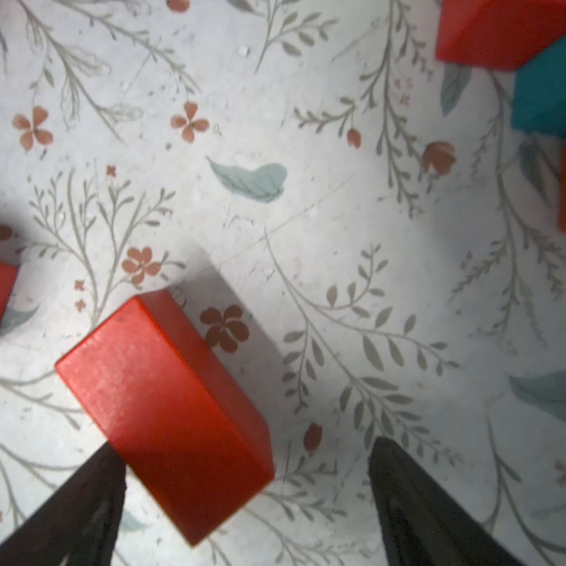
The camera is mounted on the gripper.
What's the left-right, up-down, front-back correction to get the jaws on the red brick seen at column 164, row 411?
left: 0.023 m, up: 0.022 m and back: 0.003 m
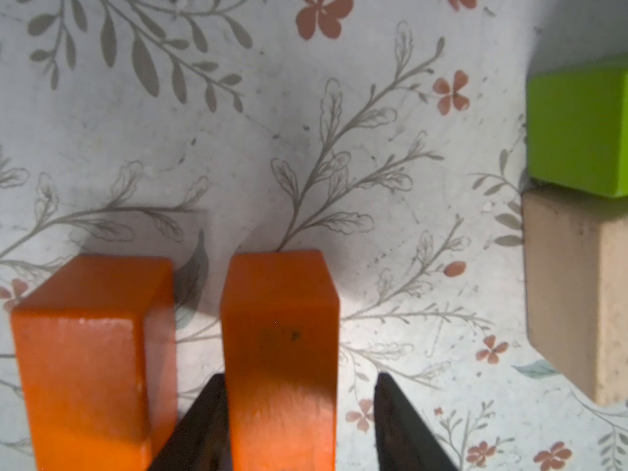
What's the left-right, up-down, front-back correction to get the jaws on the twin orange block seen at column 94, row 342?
left: 0.048 m, up: 0.025 m and back: 0.007 m
